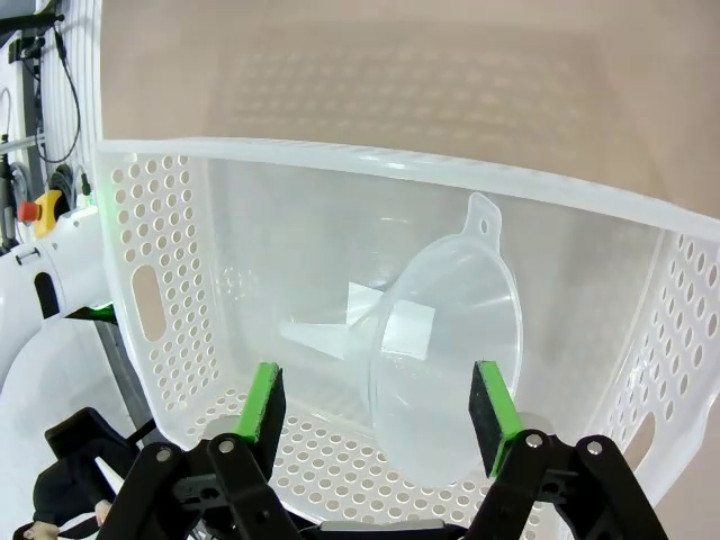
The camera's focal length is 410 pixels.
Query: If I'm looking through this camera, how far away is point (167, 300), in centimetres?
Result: 24.6cm
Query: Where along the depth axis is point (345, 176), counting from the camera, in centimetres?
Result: 20.3cm
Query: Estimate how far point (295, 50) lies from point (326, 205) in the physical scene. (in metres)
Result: 0.086m
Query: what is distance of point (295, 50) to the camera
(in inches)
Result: 7.3in
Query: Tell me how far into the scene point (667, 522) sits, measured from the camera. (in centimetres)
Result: 18.5cm
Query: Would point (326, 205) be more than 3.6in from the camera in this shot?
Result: yes
